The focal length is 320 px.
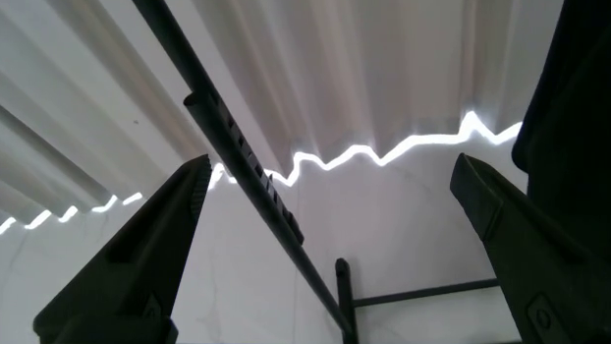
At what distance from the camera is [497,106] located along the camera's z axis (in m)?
0.971

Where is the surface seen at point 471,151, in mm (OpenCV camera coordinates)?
(529, -64, 1014)

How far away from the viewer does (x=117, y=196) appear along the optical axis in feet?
4.187

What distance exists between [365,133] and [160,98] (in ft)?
2.211

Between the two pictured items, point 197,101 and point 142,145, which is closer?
point 197,101

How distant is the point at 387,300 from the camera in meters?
0.832

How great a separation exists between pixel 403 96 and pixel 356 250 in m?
0.494

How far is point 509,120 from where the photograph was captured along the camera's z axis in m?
1.002

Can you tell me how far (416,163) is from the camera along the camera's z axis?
1.029 metres

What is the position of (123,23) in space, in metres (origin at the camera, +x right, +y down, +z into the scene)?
(-0.452, -0.370, 0.786)

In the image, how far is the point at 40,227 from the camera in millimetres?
1344

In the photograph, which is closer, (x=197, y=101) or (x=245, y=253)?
(x=197, y=101)

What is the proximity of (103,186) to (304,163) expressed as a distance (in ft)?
2.572

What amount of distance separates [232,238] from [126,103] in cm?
52.5

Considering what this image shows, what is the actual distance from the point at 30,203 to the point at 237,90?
107.7 cm

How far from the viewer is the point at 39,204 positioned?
1298 mm

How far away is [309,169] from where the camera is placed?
1147mm

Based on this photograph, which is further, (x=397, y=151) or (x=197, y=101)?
(x=397, y=151)

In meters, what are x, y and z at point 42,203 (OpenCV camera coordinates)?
(-1.071, 0.131, 1.285)

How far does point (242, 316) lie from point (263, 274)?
0.127m

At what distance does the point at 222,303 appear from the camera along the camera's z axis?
92.5cm
